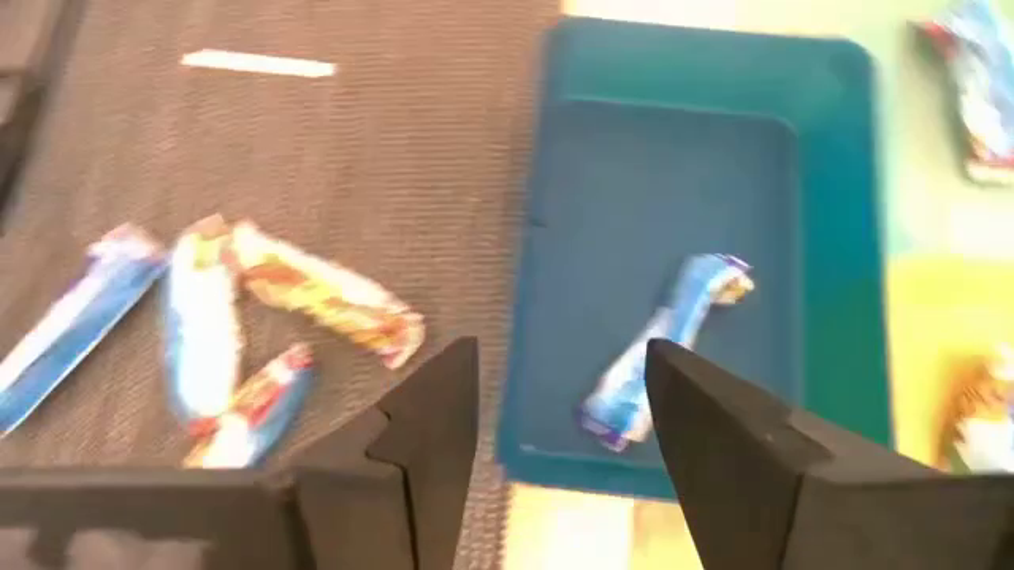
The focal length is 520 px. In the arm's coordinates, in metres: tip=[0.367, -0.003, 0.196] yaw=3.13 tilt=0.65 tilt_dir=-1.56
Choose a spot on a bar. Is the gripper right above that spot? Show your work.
Bar: pixel (688, 303)
Where the gripper would land: (528, 413)
Offset right in the image ≈ 0.087 m
Offset up in the image ≈ 0.058 m
Image right, in the arm's axes = (cos(yaw), sin(yaw)) = (cos(3.13), sin(3.13)) = (-1.000, 0.012)
Image up, in the arm's axes = (-sin(yaw), cos(yaw)) = (-0.012, -1.000)
Move = offset right × image right + offset up × image up = 0.087 × (-1.000, 0.012) + 0.058 × (-0.012, -1.000) = (-0.088, -0.057) m
Goal = tip + move = (0.367, -0.003) + (-0.088, -0.057) = (0.279, -0.060) m
Distance to move = √((-0.088)² + (-0.057)²) = 0.105 m
Lined up (within 0.02 m)? 0.105 ≥ 0.02, so no
